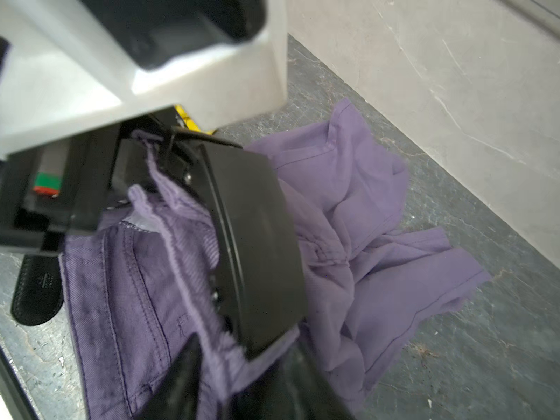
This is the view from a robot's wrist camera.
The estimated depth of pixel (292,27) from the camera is 0.588 m.
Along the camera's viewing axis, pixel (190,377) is 0.066 m out.
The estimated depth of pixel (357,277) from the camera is 0.316 m.
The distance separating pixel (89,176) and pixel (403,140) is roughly 0.575 m.
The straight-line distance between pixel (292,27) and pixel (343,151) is 0.357 m.
